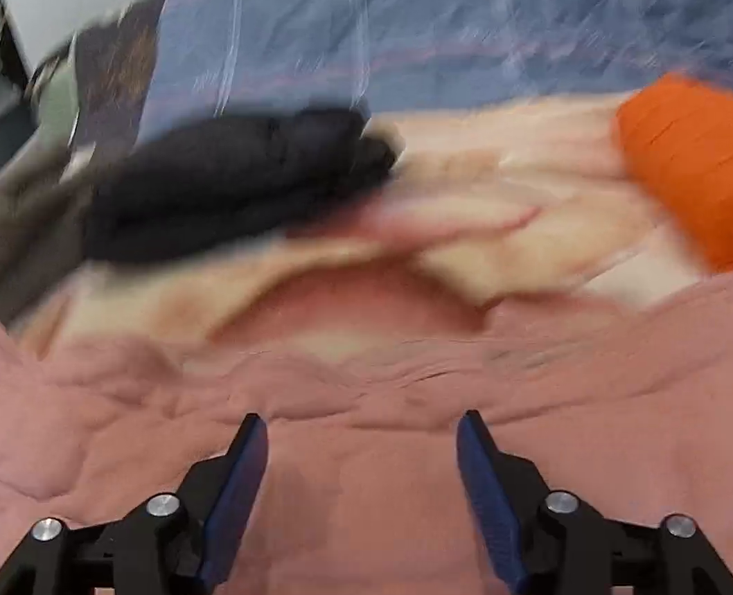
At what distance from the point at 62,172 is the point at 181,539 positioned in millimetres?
492

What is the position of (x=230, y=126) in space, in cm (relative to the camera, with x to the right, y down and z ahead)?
(-10.9, -13.9, 31.4)

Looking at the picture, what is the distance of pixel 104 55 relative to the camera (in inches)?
37.51

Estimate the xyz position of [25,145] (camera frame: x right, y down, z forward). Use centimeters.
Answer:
(-127.2, -58.2, 114.2)

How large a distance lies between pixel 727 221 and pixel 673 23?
81.8cm

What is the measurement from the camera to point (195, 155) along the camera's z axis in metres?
0.285

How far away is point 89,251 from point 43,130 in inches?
52.31

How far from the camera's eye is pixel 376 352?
0.196 metres

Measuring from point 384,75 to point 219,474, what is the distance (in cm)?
85.1

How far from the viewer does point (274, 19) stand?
82.1 centimetres

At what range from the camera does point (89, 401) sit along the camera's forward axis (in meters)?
0.161

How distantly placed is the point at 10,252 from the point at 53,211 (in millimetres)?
64

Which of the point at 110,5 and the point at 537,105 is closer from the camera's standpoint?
the point at 537,105

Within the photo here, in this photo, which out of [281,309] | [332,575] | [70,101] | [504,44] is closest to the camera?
[332,575]

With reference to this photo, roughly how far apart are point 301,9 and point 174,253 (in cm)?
79.8

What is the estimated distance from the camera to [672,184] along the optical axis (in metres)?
0.234

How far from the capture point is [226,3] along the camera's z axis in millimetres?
834

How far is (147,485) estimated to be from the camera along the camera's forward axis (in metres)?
0.123

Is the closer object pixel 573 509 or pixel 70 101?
pixel 573 509

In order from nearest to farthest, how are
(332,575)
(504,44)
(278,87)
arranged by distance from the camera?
(332,575), (504,44), (278,87)

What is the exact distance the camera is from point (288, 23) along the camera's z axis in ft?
2.679

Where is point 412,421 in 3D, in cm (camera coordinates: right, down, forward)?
(1.6, 4.2, 14.0)

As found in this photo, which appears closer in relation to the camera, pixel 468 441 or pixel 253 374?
pixel 468 441
